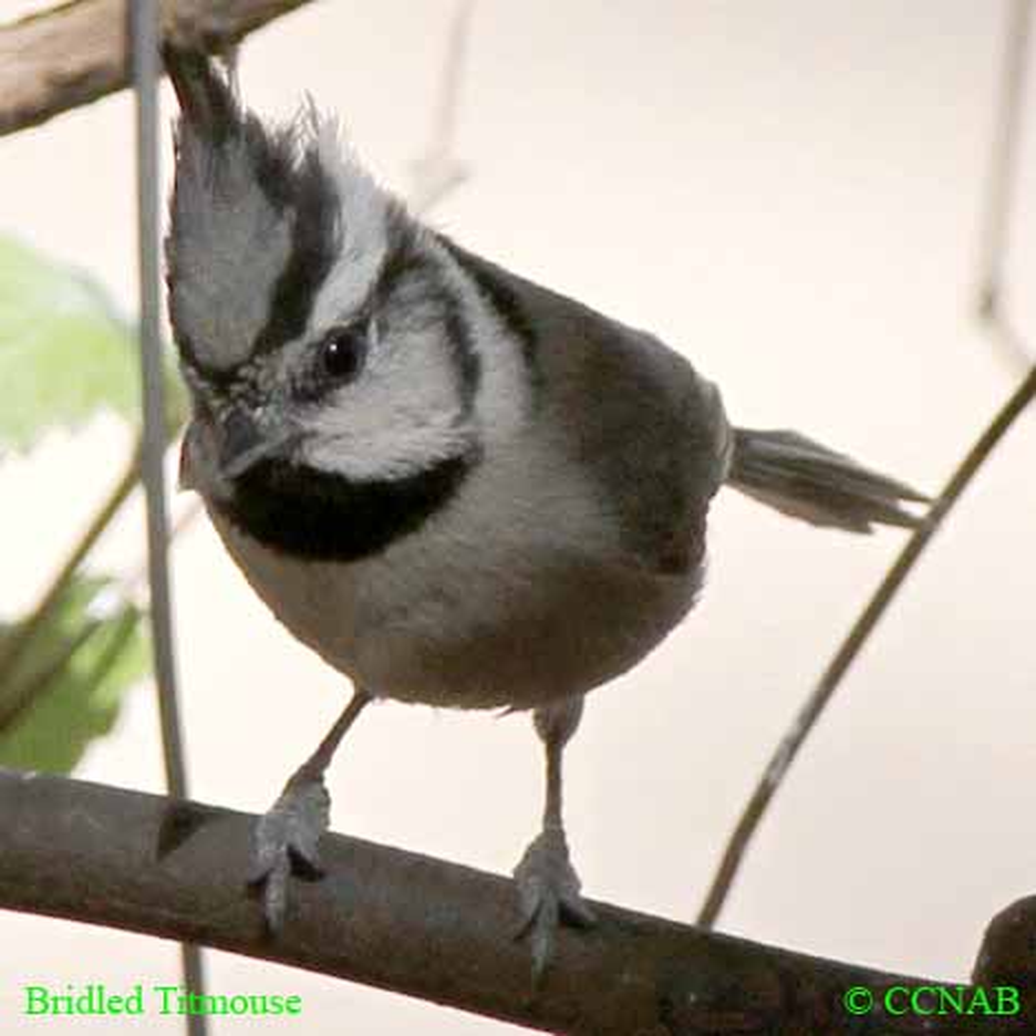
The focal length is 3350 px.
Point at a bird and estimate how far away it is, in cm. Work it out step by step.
Location: (443, 461)
Endpoints: (164, 49), (589, 919)
Span in the image = √((589 - 164)² + (919 - 49)²) = 968 px
Actual span ≈ 8.8 cm
Depth = focal length × actual span / span in the image = 3350 × 8.8 / 968 = 30.5 cm
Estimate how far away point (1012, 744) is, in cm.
43.8
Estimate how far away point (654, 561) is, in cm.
32.4
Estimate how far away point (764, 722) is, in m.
0.447
